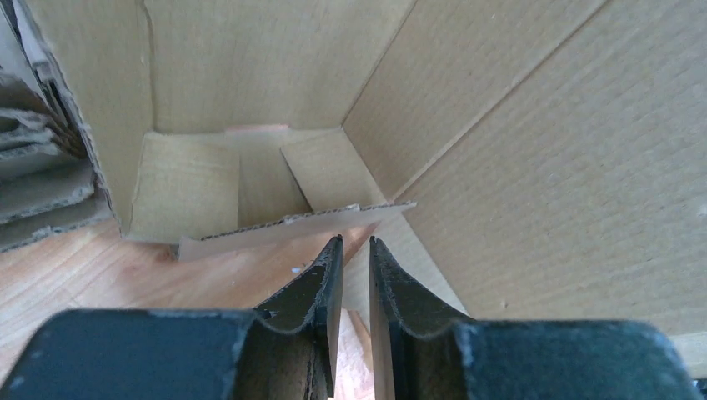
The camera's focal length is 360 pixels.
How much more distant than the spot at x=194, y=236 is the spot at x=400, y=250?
Estimated 0.034 meters.

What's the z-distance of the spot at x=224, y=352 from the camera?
About 0.032 meters.

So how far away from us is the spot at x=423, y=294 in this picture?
About 0.089 meters from the camera.

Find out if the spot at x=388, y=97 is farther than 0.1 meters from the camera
yes

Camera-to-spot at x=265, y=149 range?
About 0.170 meters from the camera.

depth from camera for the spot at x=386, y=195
Depth: 0.186 meters.

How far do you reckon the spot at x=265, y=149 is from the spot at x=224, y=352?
Close to 0.147 meters.

